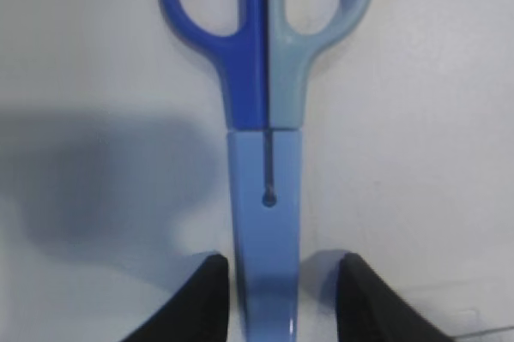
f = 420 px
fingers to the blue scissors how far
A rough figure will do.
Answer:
0.06 metres
